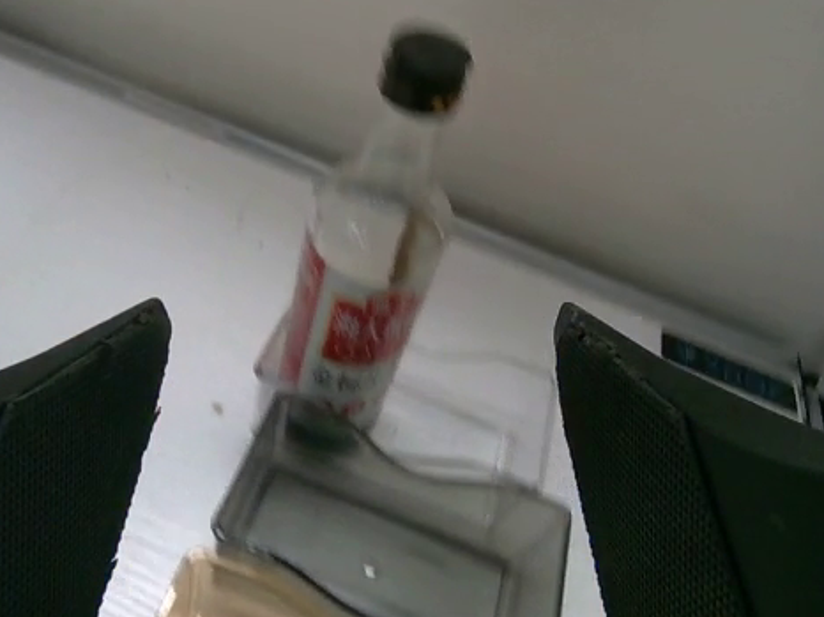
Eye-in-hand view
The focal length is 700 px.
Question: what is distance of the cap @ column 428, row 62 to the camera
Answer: 24.7 cm

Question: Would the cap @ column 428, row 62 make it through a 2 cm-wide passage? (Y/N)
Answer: N

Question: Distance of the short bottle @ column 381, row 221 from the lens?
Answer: 28.9 cm

